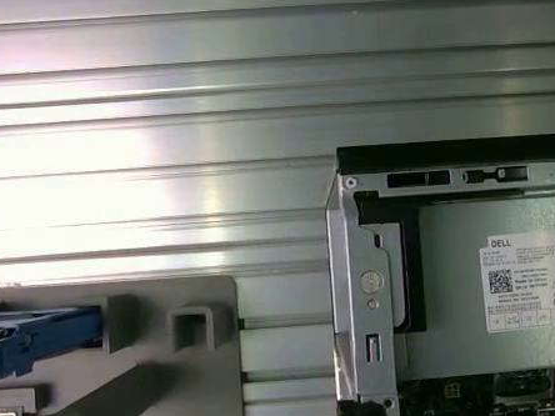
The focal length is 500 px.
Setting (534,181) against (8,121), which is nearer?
(534,181)

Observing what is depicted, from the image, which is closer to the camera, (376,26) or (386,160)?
(386,160)

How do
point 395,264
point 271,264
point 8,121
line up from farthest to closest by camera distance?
point 8,121
point 271,264
point 395,264

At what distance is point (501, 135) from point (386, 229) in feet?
0.735

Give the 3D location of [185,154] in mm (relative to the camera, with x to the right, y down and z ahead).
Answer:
(-69, -41, 388)

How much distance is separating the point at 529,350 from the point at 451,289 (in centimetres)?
4.4

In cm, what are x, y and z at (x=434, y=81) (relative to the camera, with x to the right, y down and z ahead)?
(12.2, -9.8, 38.0)

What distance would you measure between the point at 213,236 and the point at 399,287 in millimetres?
206

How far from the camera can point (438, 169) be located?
205mm

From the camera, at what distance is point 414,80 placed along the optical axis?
38.2 centimetres

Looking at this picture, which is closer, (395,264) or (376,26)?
(395,264)

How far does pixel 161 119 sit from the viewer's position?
0.392 meters

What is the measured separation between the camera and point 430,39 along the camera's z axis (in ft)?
1.260

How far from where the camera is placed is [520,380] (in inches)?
13.03

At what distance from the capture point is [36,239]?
0.390 m

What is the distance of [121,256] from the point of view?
0.384 meters

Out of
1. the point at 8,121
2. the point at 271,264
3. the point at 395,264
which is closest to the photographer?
the point at 395,264

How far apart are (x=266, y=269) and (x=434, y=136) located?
0.164 meters

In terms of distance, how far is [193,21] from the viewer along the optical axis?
15.69 inches

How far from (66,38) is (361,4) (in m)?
0.231

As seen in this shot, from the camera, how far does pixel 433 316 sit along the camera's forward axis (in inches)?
8.22

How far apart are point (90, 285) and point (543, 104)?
0.374 m

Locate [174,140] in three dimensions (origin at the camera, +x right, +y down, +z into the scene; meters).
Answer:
(-0.078, -0.051, 0.390)
